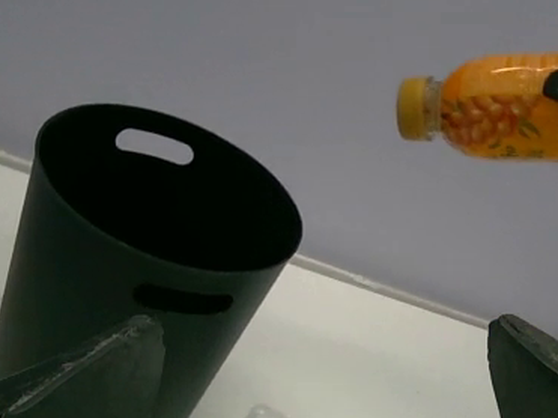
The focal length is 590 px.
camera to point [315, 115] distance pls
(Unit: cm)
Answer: Looks like 78.3 cm.
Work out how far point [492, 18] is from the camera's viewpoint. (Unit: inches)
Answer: That's 28.3 in.
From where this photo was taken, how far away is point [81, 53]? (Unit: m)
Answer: It's roughly 0.739 m from the lens.
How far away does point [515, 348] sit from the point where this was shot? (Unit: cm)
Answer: It's roughly 12.2 cm from the lens.
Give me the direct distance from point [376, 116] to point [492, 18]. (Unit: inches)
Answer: 7.3 in or so.
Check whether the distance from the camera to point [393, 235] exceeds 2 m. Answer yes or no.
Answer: No
